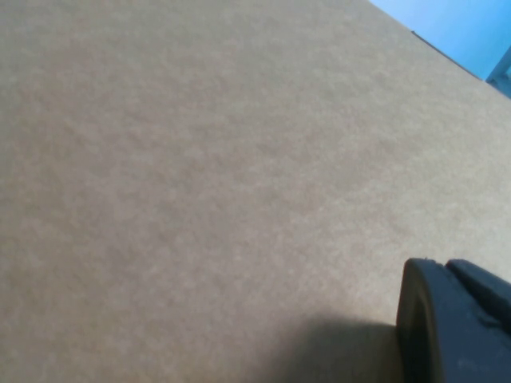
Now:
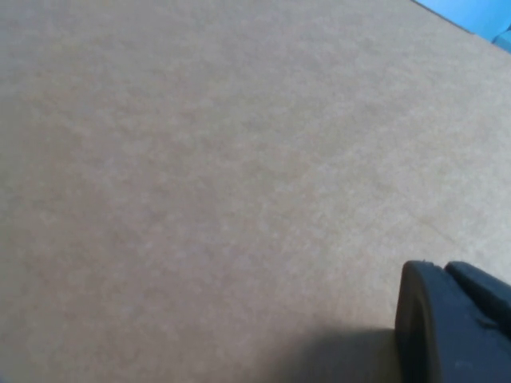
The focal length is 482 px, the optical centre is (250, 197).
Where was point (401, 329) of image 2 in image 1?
on the gripper
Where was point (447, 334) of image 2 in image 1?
on the gripper
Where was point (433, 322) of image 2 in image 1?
on the gripper
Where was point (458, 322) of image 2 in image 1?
on the gripper
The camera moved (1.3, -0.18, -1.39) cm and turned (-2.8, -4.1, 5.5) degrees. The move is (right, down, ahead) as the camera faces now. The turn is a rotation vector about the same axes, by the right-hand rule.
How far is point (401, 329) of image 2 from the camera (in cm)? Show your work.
In image 1: it moves with the camera, so can't triangulate
Depth by eye ~ 11.4 cm
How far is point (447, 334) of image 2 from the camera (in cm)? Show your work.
In image 1: it moves with the camera, so can't triangulate
Depth by eye ~ 8.3 cm
